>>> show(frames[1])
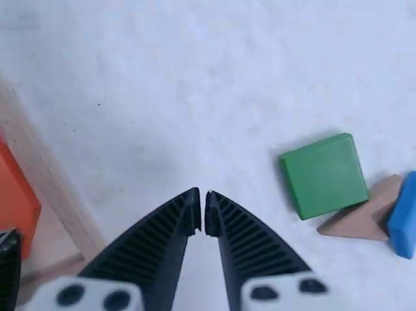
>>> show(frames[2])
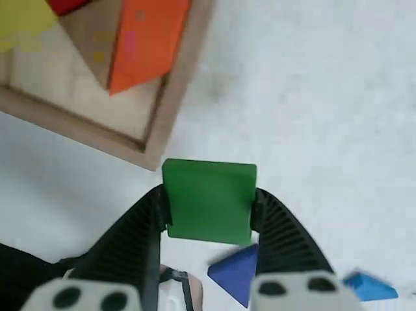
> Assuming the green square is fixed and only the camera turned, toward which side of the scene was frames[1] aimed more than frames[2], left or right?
Left
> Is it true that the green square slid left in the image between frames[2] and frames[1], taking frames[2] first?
No
